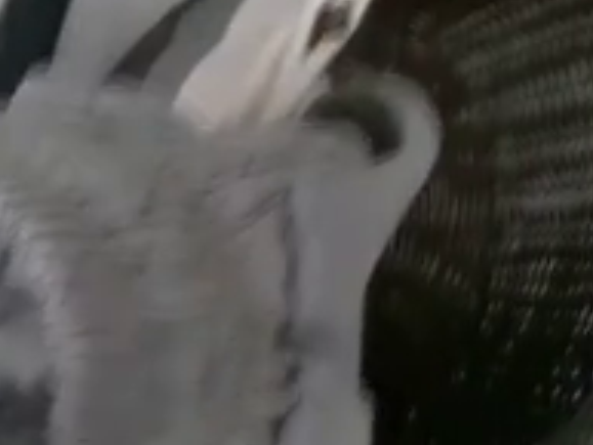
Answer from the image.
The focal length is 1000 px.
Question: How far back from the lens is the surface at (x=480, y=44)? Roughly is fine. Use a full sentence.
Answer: The camera depth at the surface at (x=480, y=44) is 69 cm.

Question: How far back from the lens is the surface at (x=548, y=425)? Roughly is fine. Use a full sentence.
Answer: The camera depth at the surface at (x=548, y=425) is 60 cm.

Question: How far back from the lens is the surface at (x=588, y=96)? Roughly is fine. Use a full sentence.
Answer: The camera depth at the surface at (x=588, y=96) is 68 cm.

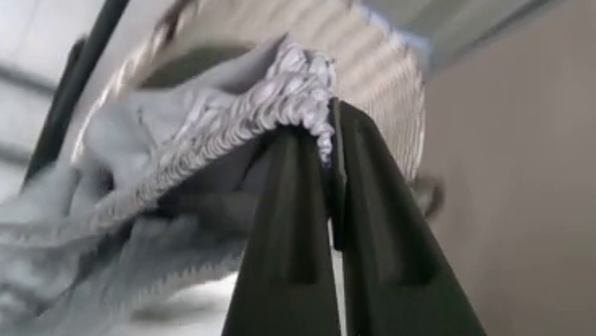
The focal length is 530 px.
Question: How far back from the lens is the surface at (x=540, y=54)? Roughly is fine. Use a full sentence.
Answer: The camera depth at the surface at (x=540, y=54) is 118 cm.

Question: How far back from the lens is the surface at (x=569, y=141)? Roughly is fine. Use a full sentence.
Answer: The camera depth at the surface at (x=569, y=141) is 108 cm.

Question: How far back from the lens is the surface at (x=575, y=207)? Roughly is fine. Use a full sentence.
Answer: The camera depth at the surface at (x=575, y=207) is 104 cm.

